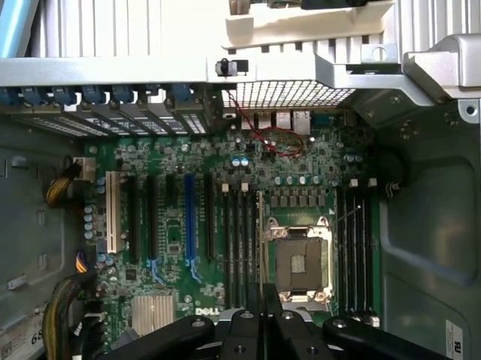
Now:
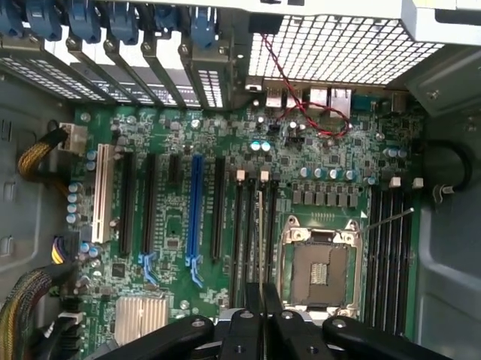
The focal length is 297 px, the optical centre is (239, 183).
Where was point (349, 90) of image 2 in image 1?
[307, 111]
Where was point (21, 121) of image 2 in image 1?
[44, 160]
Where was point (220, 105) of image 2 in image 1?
[203, 131]
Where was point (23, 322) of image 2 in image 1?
[62, 318]
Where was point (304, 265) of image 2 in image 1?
[284, 258]
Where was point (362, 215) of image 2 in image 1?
[330, 212]
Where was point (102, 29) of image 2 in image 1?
[106, 93]
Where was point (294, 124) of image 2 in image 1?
[266, 142]
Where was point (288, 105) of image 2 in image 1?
[260, 126]
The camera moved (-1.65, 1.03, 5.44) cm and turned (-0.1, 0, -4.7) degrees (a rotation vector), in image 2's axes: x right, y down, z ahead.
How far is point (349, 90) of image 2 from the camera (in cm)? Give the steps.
Match in image 1: (307, 111)
Lens distortion: small
With the camera's turn undone = (307, 111) rotated by (0.1, 0, 4.7) degrees = (313, 116)
Disparity in x = 313 − 349 = -36 px
Pixels from centre = 313 − 239 = 74 px
Depth = (focal length × move right − pixels from centre × move ahead) ÷ disparity = (297 × (-1.65) − 74 × 5.44) ÷ (-36) = (-490.05 − 402.56) ÷ (-36) = -892.61 ÷ (-36) = 24.8 cm
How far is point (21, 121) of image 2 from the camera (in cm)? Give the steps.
Match in image 1: (44, 160)
Lens distortion: small
With the camera's turn undone = (44, 160) rotated by (0.1, 0, 4.7) degrees = (47, 144)
Disparity in x = 47 − 21 = 26 px
Pixels from centre = 47 − 239 = -192 px
Depth = (focal length × move right − pixels from centre × move ahead) ÷ disparity = (297 × (-1.65) − (-192) × 5.44) ÷ 26 = (-490.05 − (-1044.48)) ÷ 26 = 554.43 ÷ 26 = 21.3 cm
